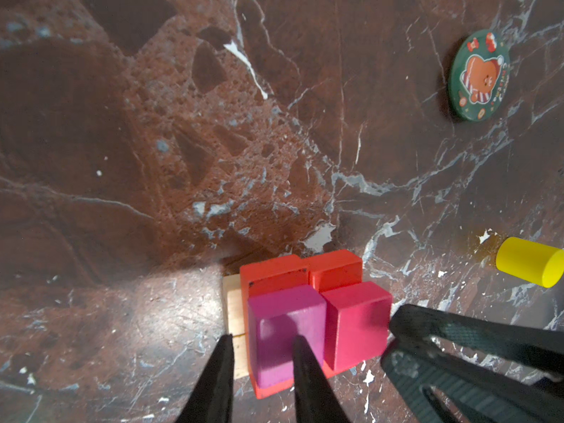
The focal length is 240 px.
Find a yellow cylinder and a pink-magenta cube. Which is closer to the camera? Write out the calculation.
Yellow cylinder: pixel (529, 265), depth ≈ 18.9 cm
Pink-magenta cube: pixel (355, 319), depth ≈ 10.4 cm
Compare the depths: 10.4 < 18.9
Closer to the camera: pink-magenta cube
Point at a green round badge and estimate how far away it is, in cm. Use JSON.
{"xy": [479, 76], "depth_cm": 14.7}
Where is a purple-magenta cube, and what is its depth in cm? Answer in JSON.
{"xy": [285, 315], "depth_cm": 9.2}
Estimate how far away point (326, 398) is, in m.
0.064
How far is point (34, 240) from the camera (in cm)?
9.7
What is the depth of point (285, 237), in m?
0.135
